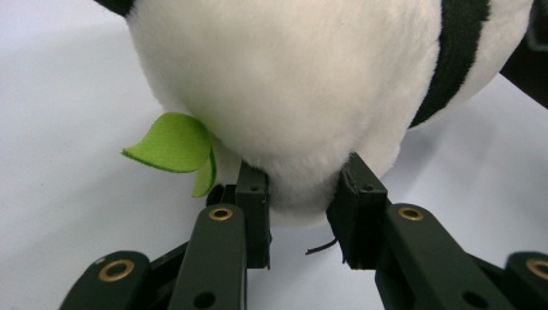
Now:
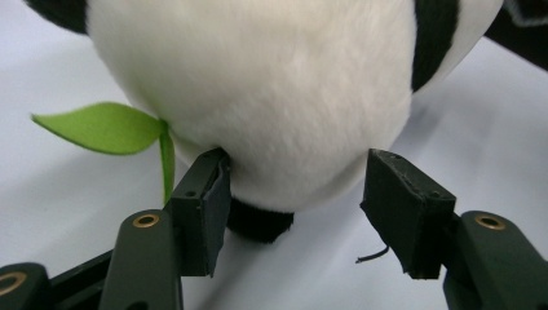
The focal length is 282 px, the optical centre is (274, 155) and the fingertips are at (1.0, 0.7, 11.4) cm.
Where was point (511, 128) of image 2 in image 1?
[503, 154]
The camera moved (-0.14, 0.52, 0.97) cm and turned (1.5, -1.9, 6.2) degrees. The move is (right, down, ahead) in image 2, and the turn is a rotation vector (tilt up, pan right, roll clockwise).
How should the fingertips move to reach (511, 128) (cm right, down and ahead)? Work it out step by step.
Match in image 1: (503, 154)
Lens distortion: small
Without the rotation = (503, 154) rotated by (-1.5, 1.9, -6.2) degrees = (518, 136)
Disparity in y = 136 - 128 = 8 px, too small to triangulate
Depth ~ 26.4 cm
Right of the camera ~ 22.5 cm
Down from the camera ~ -2.6 cm
From the fingertips = (right, down, depth) - fingertips = (22.5, -2.6, 26.4) - (1.0, 0.7, 11.4) = (21.5, -3.3, 15.0) cm
Would the fingertips close on that exact spot? no
